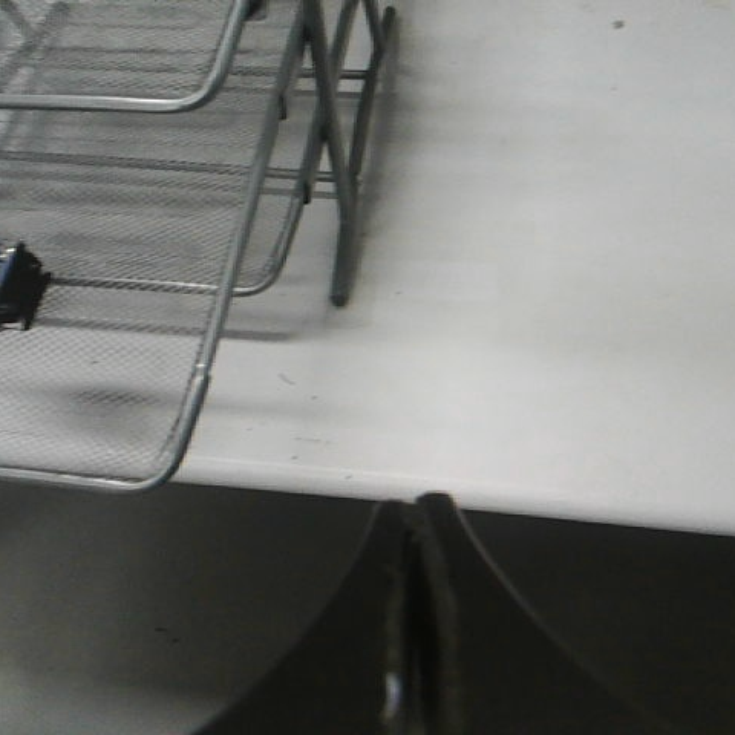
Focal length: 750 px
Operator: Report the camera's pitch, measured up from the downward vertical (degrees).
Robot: 31°
